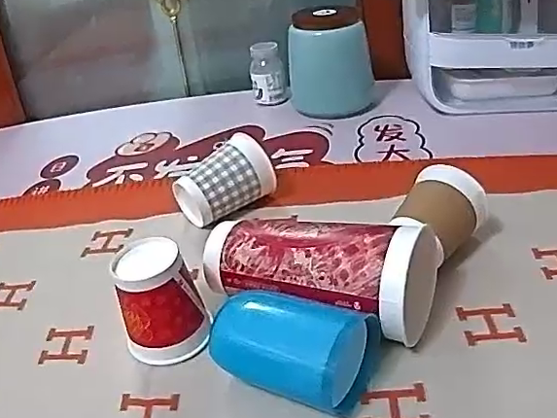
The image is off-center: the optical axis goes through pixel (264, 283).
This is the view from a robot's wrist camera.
Q1. Give the teal canister's coordinates in the camera frame, in metres, with axes x right, y forward, z up.
A1. (0.045, 0.710, 0.319)

